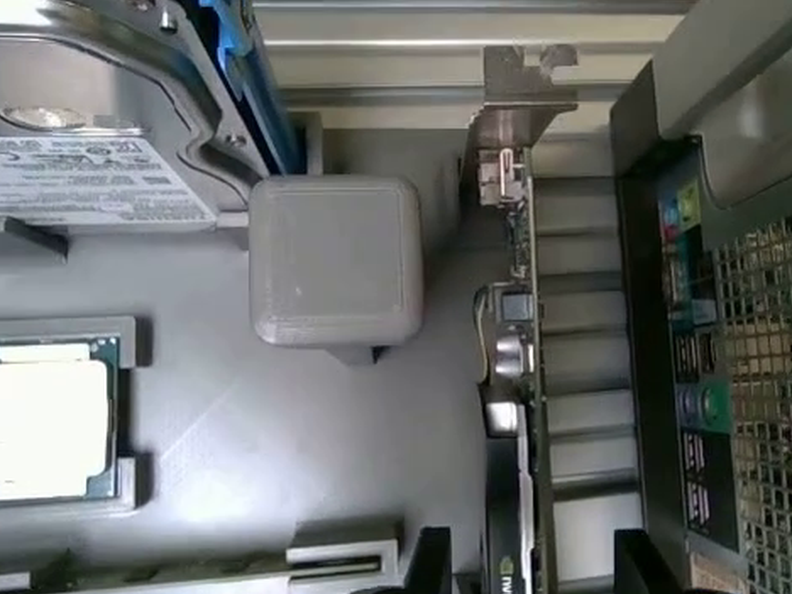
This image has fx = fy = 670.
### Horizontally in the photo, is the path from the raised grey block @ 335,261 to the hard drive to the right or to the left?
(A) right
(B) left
B

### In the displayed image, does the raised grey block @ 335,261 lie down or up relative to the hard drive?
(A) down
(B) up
A

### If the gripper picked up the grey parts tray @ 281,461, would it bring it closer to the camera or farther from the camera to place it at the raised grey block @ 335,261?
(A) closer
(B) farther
A

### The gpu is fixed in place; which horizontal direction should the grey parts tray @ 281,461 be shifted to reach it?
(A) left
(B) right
B

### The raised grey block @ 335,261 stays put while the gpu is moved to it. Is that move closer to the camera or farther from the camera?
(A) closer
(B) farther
A

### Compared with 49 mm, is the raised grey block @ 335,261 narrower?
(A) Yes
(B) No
A

